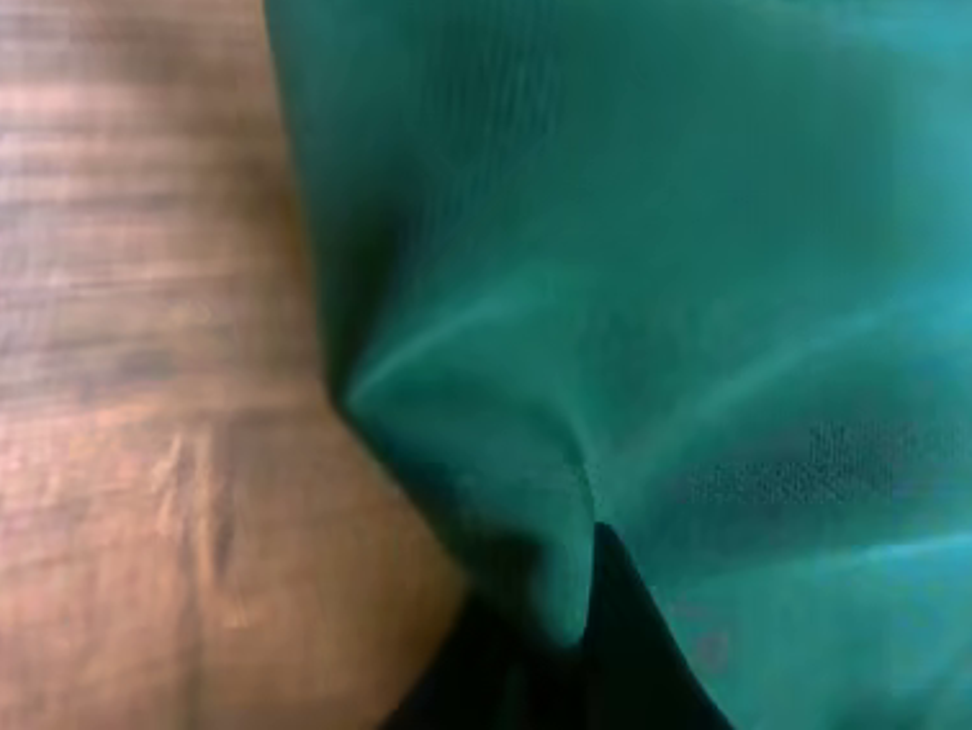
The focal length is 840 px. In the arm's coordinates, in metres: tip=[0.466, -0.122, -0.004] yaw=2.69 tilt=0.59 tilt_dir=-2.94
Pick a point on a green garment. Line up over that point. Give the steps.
Green garment: at (852, 253)
Where the gripper would land: (526, 538)
Gap right in the picture ~ 0.050 m
Gap up in the picture ~ 0.033 m
Picture right, in the arm's axes = (cos(yaw), sin(yaw)) = (cos(2.69), sin(2.69)) = (-0.900, 0.436)
Picture up, in the arm's axes = (-sin(yaw), cos(yaw)) = (-0.436, -0.900)
Move = gap right * picture right + gap up * picture up = 0.050 * (-0.900, 0.436) + 0.033 * (-0.436, -0.900) = (-0.059, -0.008) m
New position = tip + move = (0.466, -0.122) + (-0.059, -0.008) = (0.407, -0.130) m
Distance to move = sqrt((-0.059)**2 + (-0.008)**2) = 0.060 m
Lined up already (within 0.02 m)? 0.060 >= 0.02, so no
